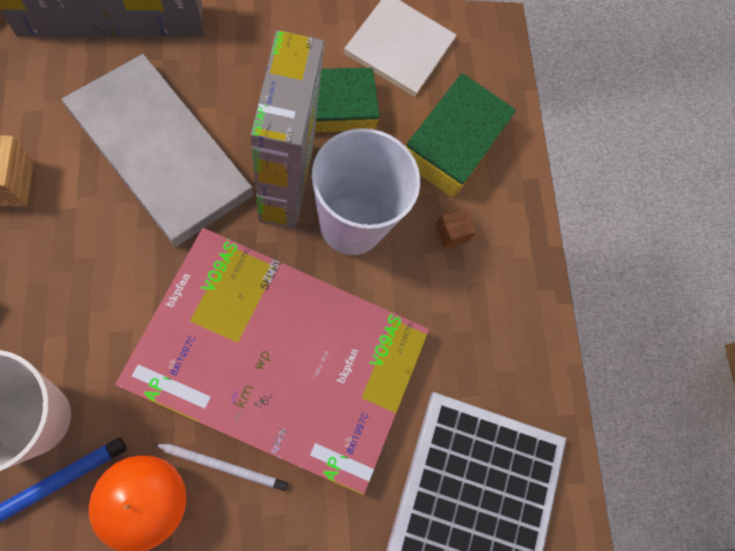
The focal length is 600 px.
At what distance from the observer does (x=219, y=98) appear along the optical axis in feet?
2.020

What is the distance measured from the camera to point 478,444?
0.536 meters

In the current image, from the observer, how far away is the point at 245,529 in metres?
0.506

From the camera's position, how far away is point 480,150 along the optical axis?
59.6 cm

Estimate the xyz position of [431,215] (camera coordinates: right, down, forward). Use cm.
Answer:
(6.5, -6.1, 61.1)

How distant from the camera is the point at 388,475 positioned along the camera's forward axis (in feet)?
1.752

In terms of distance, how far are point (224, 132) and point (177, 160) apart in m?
0.062

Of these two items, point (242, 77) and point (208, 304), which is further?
point (242, 77)

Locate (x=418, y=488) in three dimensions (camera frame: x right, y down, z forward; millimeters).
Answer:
(44, 184, 521)

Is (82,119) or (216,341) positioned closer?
(216,341)

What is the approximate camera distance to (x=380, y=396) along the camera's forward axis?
531mm

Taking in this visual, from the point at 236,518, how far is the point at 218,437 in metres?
0.068

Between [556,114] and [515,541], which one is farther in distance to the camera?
[556,114]

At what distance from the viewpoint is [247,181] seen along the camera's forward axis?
1.877 feet

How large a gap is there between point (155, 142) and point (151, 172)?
31 mm

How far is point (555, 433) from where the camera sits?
0.566 m

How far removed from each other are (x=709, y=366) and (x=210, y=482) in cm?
150.4
